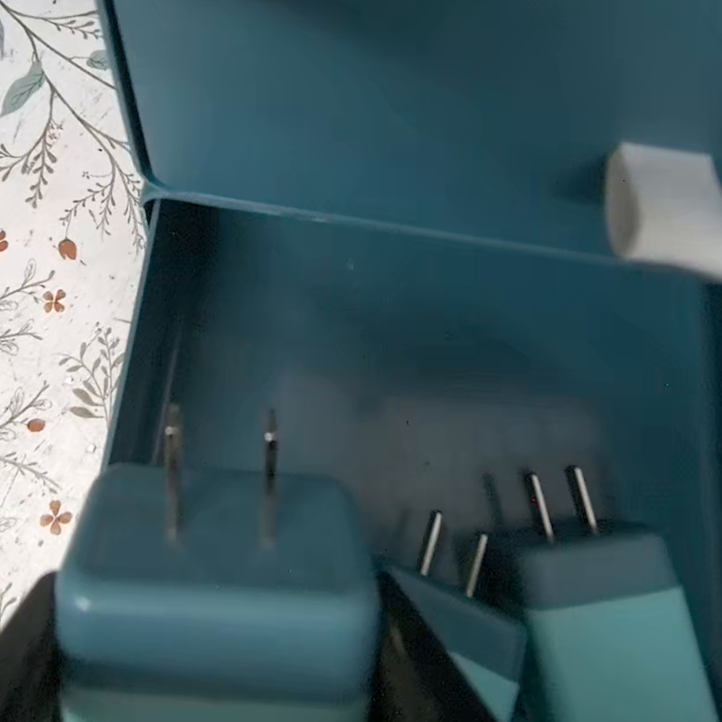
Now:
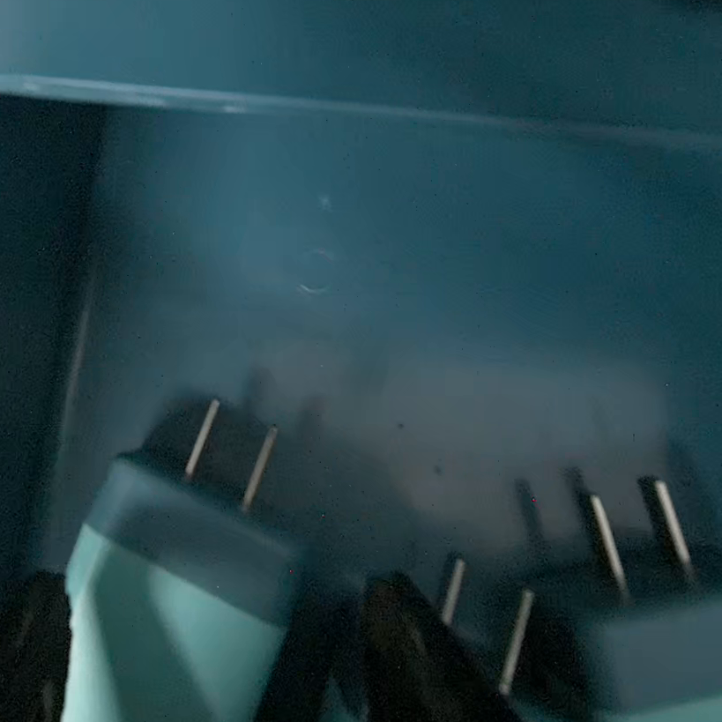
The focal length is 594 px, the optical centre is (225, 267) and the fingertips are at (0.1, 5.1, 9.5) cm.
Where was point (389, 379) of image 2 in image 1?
[395, 396]
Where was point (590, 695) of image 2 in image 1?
[522, 598]
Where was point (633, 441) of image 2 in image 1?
[566, 447]
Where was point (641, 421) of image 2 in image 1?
[573, 435]
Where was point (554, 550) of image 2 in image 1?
[508, 522]
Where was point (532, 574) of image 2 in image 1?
[490, 532]
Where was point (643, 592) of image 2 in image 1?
[562, 538]
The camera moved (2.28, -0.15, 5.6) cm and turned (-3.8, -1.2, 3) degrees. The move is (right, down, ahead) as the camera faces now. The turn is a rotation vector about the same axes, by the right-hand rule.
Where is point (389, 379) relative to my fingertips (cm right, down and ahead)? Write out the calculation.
Same point in image 1: (395, 396)
Lens distortion: small, but non-square pixels can throw off triangulation
Depth ≈ 13.5 cm
Right of the camera = (x - centre x) × depth / focal length = (389 - 225) × 13.5 / 594 = 3.7 cm
Down from the camera = (y - centre y) × depth / focal length = (379 - 267) × 13.5 / 594 = 2.5 cm
Offset = (right, down, depth) - fingertips = (3.7, 2.5, 13.5) - (0.1, 5.1, 9.5) = (3.6, -2.6, 4.0) cm
Would closing now pinch that exact spot? no
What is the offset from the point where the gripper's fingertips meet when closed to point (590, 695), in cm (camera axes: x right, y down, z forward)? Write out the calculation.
Same point in image 1: (522, 598)
Lens distortion: small
Without the rotation = (522, 598) rotated by (3.8, 1.2, -3) degrees = (543, 536)
Disparity in y = 536 - 695 = -159 px
Pixels from centre = 536 - 267 = 269 px
Depth = (focal length × move down - pixels from centre × move ahead) / disparity = (594 × (-0.15) - 269 × 5.6) / (-159) = (-89.1 - 1506.4) / (-159) = -1595.5 / (-159) = 10.0 cm
Right of the camera ≈ 6.1 cm
Down from the camera ≈ 6.7 cm
Offset = (right, down, depth) - fingertips = (6.1, 6.7, 10.0) - (0.1, 5.1, 9.5) = (6.0, 1.6, 0.5) cm
Would closing now pinch that exact spot? no
